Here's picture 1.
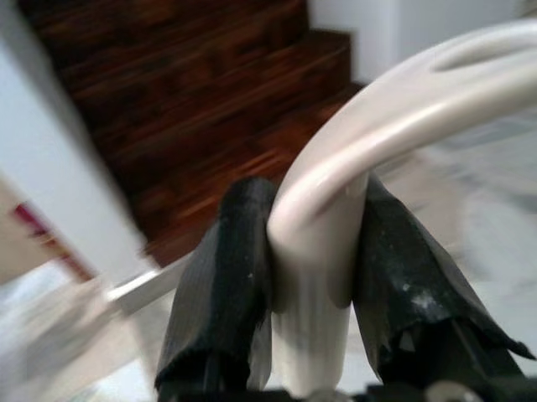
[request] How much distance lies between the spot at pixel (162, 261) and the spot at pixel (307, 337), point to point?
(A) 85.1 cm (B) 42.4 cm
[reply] (A) 85.1 cm
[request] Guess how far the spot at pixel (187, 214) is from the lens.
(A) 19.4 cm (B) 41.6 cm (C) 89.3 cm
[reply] (C) 89.3 cm
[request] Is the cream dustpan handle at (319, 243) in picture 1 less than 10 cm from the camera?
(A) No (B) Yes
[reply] (B) Yes
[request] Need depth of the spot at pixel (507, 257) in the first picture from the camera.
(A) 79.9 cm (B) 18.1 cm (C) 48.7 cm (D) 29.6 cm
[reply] (A) 79.9 cm
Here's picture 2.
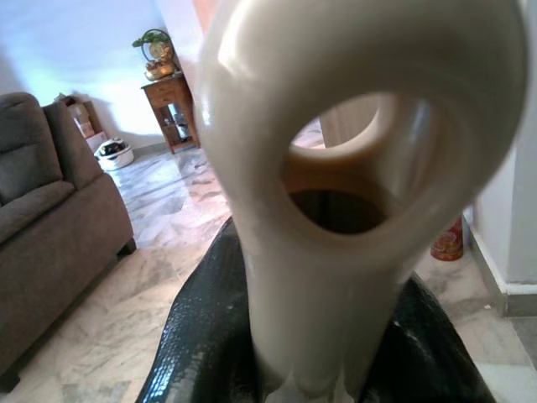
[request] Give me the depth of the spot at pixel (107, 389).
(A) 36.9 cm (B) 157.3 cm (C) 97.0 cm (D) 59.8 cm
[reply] (C) 97.0 cm
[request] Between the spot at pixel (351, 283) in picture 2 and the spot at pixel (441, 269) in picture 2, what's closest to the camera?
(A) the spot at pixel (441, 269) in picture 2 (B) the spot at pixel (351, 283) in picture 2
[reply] (B) the spot at pixel (351, 283) in picture 2
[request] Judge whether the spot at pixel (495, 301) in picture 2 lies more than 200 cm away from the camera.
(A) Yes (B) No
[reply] (B) No
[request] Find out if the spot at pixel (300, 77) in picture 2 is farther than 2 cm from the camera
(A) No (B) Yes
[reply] (B) Yes
